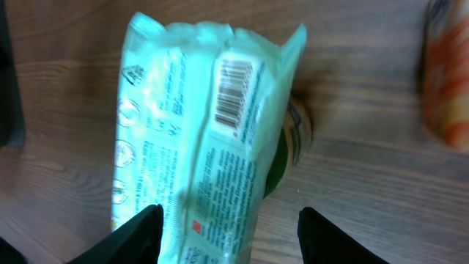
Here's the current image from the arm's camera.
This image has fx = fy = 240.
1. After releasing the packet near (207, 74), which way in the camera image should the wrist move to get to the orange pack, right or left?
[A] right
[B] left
[A] right
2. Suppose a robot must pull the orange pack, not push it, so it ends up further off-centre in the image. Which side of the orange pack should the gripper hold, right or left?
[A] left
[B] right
[B] right
